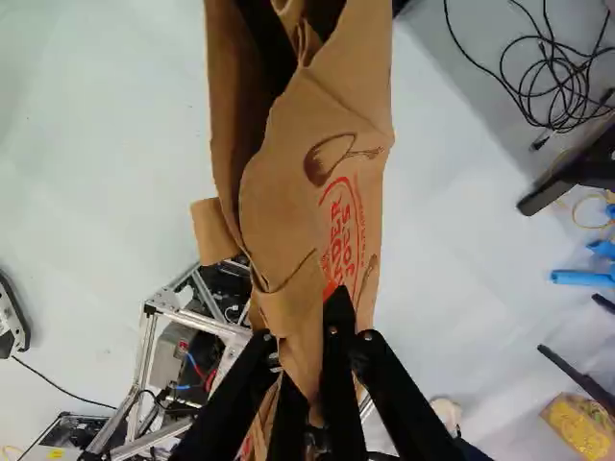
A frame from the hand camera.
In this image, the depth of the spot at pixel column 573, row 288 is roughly 106.6 cm.
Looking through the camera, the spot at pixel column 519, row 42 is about 72.6 cm away.
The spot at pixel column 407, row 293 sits 108.0 cm from the camera.
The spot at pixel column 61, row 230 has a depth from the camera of 100.2 cm.
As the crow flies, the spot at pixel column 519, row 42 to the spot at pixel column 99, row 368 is 246.2 cm.
